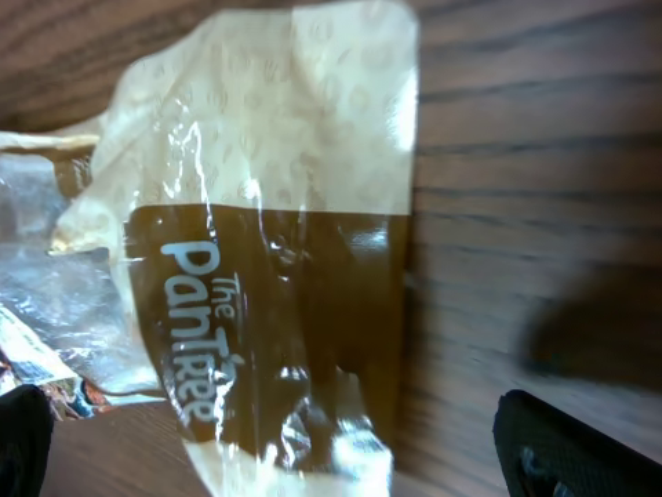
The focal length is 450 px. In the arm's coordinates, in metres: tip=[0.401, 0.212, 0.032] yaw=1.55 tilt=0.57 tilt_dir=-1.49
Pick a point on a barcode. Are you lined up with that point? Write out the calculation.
Barcode: pixel (31, 372)
Where the gripper would land: (339, 340)
Gap right in the picture ≈ -0.142 m
Gap up in the picture ≈ -0.069 m
Picture right, in the arm's axes = (cos(yaw), sin(yaw)) = (cos(1.55), sin(1.55)) = (0.021, 1.000)
Picture up, in the arm's axes = (-sin(yaw), cos(yaw)) = (-1.000, 0.021)
Move = gap right × picture right + gap up × picture up = -0.142 × (0.021, 1.000) + (-0.069) × (-1.000, 0.021) = (0.066, -0.143) m
Goal = tip + move = (0.401, 0.212) + (0.066, -0.143) = (0.467, 0.069) m
Length of the move = √(0.066² + (-0.143)²) = 0.157 m
Lined up (within 0.02 m)? 0.157 ≥ 0.02, so no
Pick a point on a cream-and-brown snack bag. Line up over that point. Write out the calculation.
Cream-and-brown snack bag: pixel (242, 206)
Where the gripper would land: (339, 340)
Gap right in the picture ≈ -0.028 m
Gap up in the picture ≈ 0.031 m
Picture right, in the arm's axes = (cos(yaw), sin(yaw)) = (cos(1.55), sin(1.55)) = (0.021, 1.000)
Picture up, in the arm's axes = (-sin(yaw), cos(yaw)) = (-1.000, 0.021)
Move = gap right × picture right + gap up × picture up = -0.028 × (0.021, 1.000) + 0.031 × (-1.000, 0.021) = (-0.032, -0.027) m
Goal = tip + move = (0.401, 0.212) + (-0.032, -0.027) = (0.369, 0.185) m
Length of the move = √((-0.032)² + (-0.027)²) = 0.042 m
Already lined up (within 0.02 m)? 0.042 ≥ 0.02, so no
